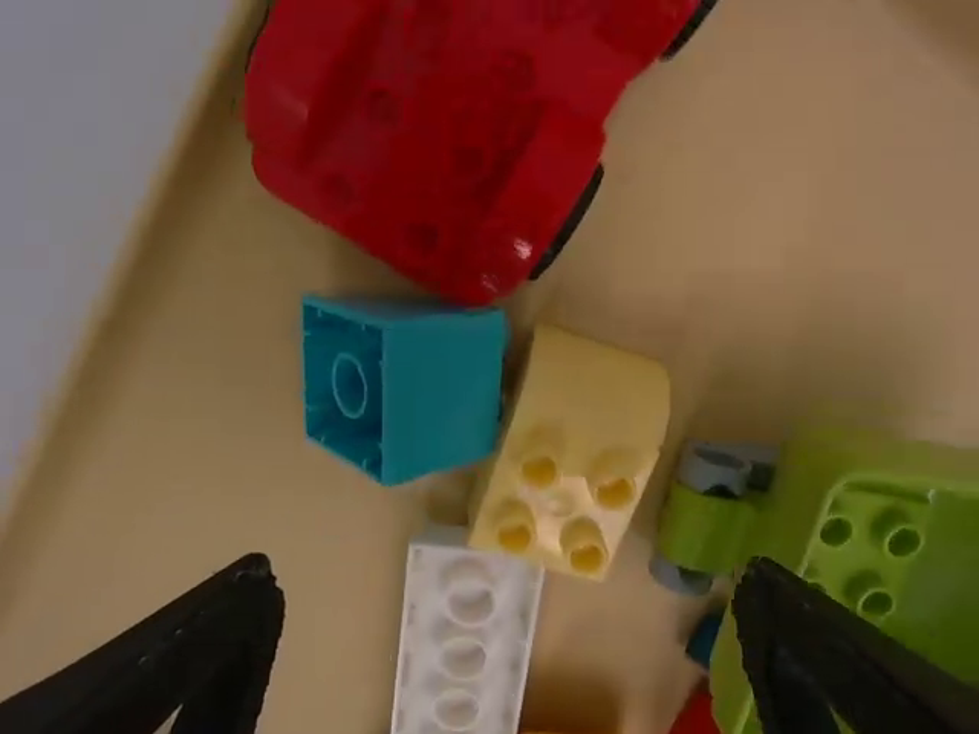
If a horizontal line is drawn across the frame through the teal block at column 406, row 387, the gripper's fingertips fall below it.
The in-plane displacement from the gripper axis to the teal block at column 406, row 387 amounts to 18 millimetres left and 21 millimetres up.
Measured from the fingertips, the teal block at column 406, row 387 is 40 millimetres away.
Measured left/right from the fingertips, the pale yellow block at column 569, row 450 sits 14 millimetres right.
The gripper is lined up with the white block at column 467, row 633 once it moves 9 millimetres left and 53 millimetres down.
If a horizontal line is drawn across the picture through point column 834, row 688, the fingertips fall above it.
